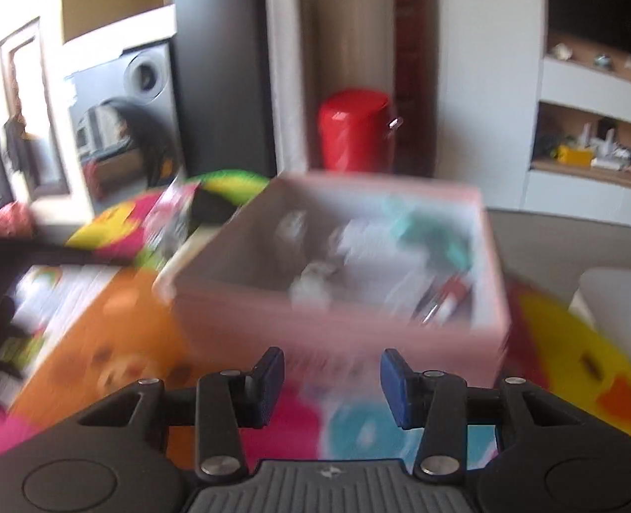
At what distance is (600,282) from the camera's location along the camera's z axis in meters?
0.478

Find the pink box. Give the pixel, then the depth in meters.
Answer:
[326, 326], 0.190 meters

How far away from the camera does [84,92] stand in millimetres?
1221

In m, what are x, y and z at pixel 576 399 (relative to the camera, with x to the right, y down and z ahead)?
(0.176, 0.096, 0.193)

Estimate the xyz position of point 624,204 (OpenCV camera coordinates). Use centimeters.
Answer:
(159.3, -28.9, 141.6)

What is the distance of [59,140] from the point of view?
1.441 m

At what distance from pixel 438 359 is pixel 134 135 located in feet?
4.239

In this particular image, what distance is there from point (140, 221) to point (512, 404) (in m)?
0.474

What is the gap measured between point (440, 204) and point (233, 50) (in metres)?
1.059

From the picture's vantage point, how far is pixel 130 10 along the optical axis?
4.931 ft

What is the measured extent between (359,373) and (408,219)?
160 mm

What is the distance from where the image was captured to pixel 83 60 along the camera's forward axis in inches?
46.90

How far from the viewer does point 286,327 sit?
19.9cm

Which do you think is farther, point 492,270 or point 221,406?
point 492,270

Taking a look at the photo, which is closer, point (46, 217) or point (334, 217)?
point (334, 217)

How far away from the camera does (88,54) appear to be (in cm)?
117.5

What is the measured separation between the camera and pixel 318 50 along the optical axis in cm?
127.8

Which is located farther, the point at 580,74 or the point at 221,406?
the point at 580,74
